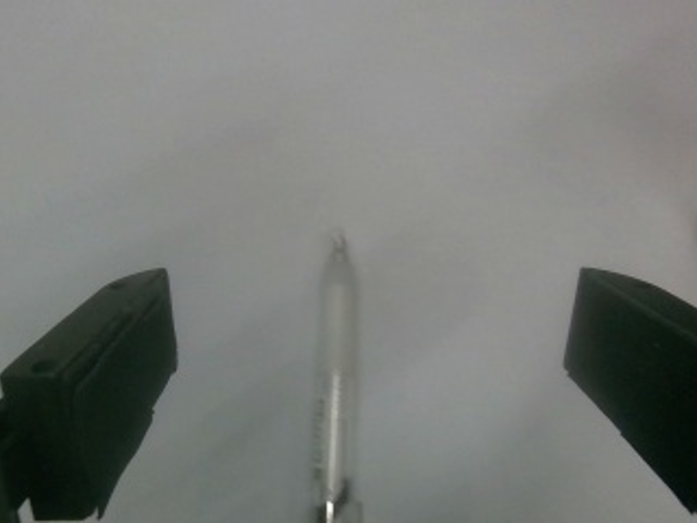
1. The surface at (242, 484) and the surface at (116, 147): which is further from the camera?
Comparing how far the surface at (242, 484) and the surface at (116, 147) are from the camera, the farther is the surface at (116, 147).
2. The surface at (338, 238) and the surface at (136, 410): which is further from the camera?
Comparing how far the surface at (338, 238) and the surface at (136, 410) are from the camera, the farther is the surface at (338, 238).
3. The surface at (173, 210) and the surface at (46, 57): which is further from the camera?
Comparing how far the surface at (173, 210) and the surface at (46, 57) are from the camera, the farther is the surface at (46, 57).
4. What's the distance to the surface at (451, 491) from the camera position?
The surface at (451, 491) lies at roughly 145 mm from the camera.
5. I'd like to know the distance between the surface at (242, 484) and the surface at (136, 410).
The surface at (242, 484) and the surface at (136, 410) are 75 mm apart.
